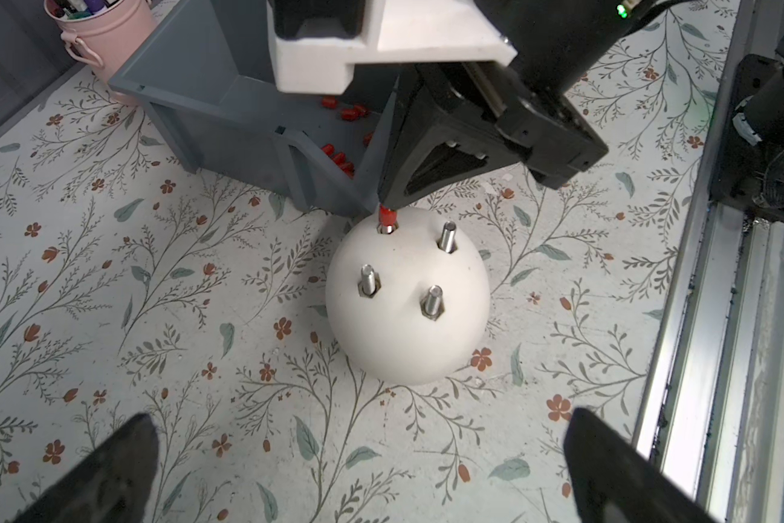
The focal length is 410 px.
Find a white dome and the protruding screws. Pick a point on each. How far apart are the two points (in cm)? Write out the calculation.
White dome: at (407, 335), depth ≈ 24.7 cm
Protruding screws: at (434, 301), depth ≈ 23.5 cm
Difference across the image ≈ 2.6 cm
Depth difference = 24.7 - 23.5 = 1.2 cm
Straight-line distance = √(difference across the image² + depth difference²) = √(2.6² + 1.2²) = 2.9 cm
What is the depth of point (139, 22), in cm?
44.4
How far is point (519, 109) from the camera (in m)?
0.150
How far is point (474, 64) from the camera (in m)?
0.159
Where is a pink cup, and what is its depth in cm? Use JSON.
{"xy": [107, 34], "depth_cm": 42.8}
